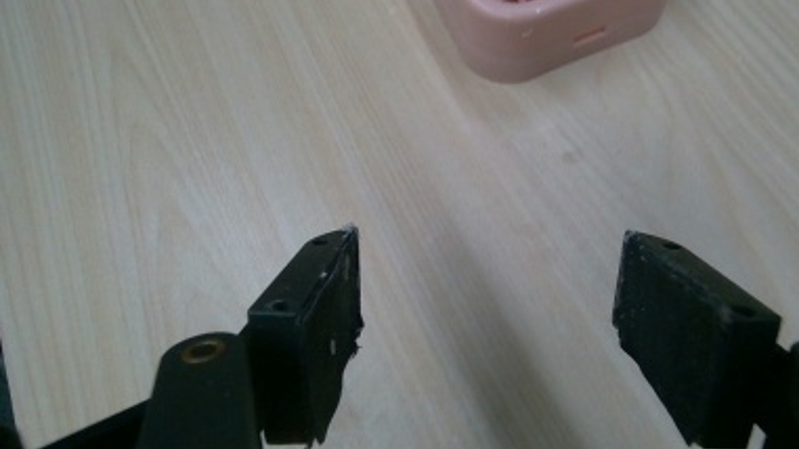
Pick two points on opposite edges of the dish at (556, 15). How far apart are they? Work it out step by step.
Actual size ≈ 7.8 cm
Opposite edges: (449, 29), (646, 29)
Size in pixels = 646 − 449 = 197 px
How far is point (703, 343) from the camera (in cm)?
7.0
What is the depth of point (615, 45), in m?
0.182
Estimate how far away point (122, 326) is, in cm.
16.3
